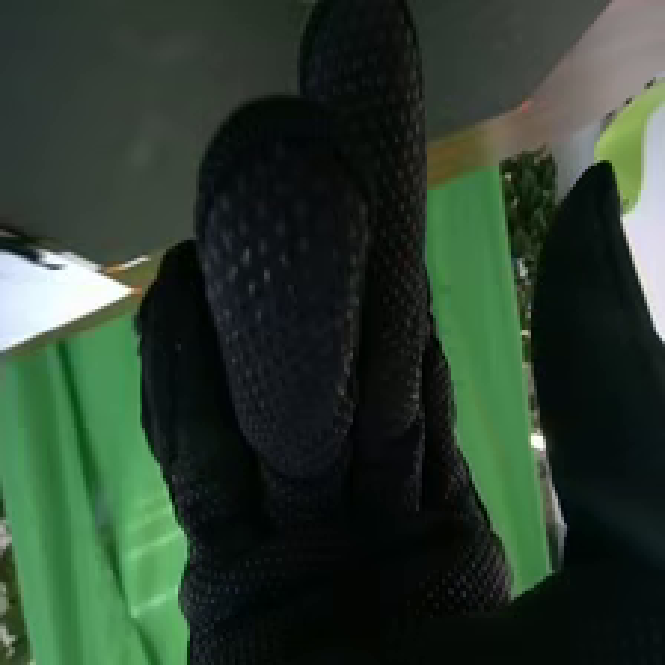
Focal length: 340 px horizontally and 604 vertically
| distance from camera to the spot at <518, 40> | 243 millimeters |
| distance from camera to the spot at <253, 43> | 162 millimeters |
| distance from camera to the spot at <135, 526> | 1211 millimeters |
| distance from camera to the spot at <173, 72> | 160 millimeters |
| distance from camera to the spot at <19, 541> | 1150 millimeters |
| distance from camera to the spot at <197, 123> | 195 millimeters |
